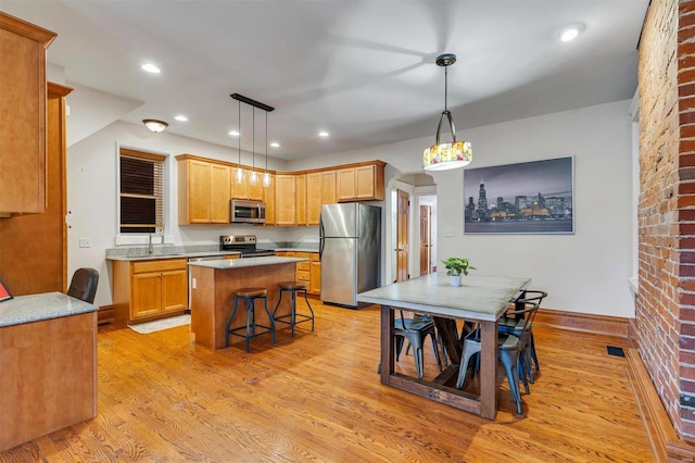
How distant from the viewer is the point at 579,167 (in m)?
4.09

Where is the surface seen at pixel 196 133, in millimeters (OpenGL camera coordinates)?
(-2347, 1523, -5117)

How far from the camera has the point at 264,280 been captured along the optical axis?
4027 millimetres

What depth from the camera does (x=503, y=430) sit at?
2059 millimetres

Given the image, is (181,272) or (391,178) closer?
(181,272)

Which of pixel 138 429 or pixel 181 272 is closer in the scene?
pixel 138 429

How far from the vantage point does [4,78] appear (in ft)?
6.42

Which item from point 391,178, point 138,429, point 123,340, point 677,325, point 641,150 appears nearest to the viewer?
point 677,325

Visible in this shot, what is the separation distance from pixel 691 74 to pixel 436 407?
237 centimetres

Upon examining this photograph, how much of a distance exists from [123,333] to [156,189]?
7.29 feet

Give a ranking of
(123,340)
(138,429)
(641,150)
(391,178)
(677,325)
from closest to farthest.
(677,325) → (138,429) → (641,150) → (123,340) → (391,178)

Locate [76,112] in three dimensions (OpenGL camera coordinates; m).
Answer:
(-2.86, 1.25, -3.48)

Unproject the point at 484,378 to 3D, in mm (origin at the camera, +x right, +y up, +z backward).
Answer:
(911, -975, -2189)

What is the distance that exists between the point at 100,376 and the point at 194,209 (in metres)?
2.89

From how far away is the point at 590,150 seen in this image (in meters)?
4.03

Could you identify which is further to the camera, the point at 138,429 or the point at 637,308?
the point at 637,308

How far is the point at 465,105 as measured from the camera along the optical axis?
13.0 ft

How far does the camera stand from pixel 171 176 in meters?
5.20

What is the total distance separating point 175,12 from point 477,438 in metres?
3.39

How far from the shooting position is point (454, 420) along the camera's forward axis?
85.7 inches

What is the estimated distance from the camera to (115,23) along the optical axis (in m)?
2.39

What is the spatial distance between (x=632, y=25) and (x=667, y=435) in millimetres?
2688

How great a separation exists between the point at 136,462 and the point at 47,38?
260cm
